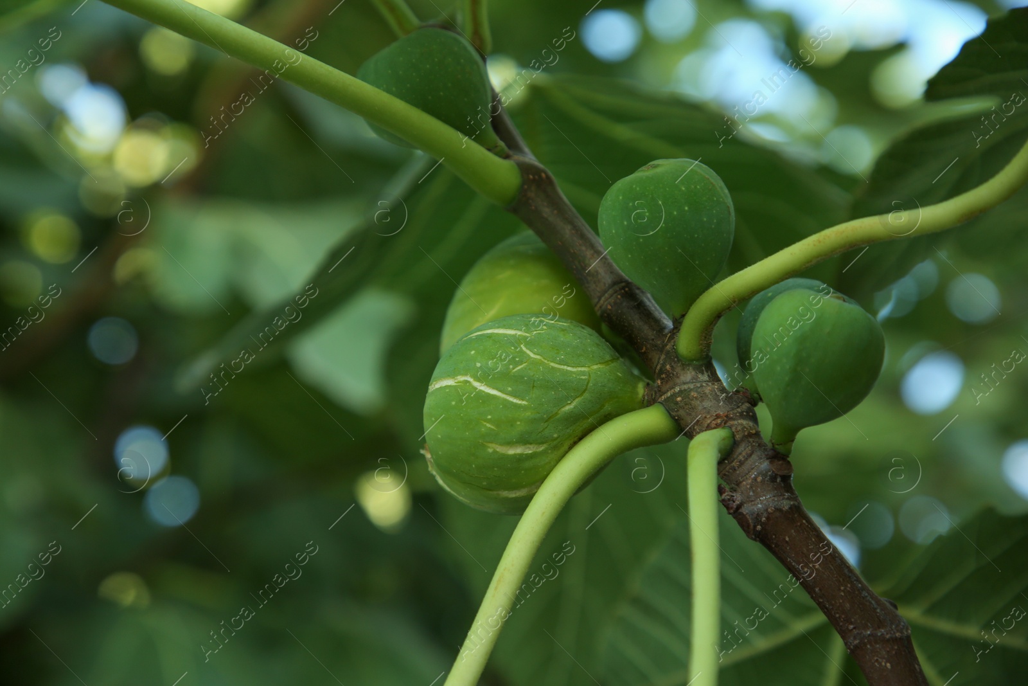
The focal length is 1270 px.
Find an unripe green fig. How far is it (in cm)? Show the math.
Location: (519, 406)
Edges: (433, 473), (606, 341)
Apparent size = sqrt((606 - 433)**2 + (473 - 341)**2) = 218 px
Actual size ~ 4.5 cm
Depth = focal length * actual size / apparent size = 1270 * 4.5 / 218 = 26.2 cm
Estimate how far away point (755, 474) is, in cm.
25.0
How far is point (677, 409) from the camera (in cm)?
25.5
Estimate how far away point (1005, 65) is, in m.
0.28
